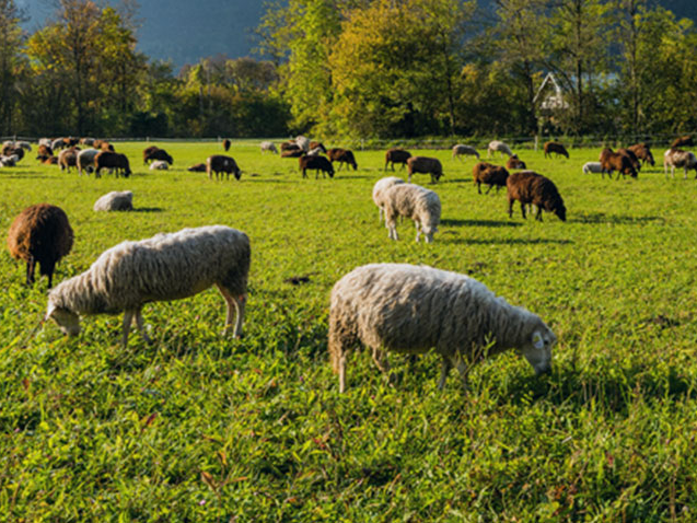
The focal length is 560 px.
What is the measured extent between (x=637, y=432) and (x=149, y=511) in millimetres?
3273

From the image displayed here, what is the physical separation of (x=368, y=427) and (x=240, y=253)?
3.09 metres

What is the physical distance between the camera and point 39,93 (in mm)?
62721

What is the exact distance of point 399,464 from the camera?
372 centimetres

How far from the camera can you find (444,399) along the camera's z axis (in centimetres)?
453

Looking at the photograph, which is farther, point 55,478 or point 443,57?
point 443,57

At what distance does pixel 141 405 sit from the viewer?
439cm

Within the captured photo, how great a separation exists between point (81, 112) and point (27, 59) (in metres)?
13.8

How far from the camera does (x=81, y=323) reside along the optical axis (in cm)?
628

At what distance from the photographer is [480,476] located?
11.6 feet

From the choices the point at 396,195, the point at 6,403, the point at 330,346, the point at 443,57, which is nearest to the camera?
the point at 6,403

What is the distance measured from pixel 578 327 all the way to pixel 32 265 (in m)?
7.59

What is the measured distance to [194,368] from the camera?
17.0 ft

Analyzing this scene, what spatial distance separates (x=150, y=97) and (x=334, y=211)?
6145 cm

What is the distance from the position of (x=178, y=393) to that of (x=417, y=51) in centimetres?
4999

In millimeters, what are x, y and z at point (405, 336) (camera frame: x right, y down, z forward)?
(491, 649, 4873)

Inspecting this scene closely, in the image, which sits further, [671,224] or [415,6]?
[415,6]

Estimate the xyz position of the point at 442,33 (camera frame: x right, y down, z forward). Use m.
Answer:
(8.13, -19.76, 48.81)

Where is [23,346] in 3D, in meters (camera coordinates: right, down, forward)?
(-3.26, 0.85, 5.54)

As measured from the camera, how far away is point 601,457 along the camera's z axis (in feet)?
12.0

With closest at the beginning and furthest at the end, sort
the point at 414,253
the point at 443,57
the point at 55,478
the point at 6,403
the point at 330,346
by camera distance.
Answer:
the point at 55,478
the point at 6,403
the point at 330,346
the point at 414,253
the point at 443,57

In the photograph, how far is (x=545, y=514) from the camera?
10.7ft

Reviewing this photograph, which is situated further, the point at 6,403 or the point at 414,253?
the point at 414,253
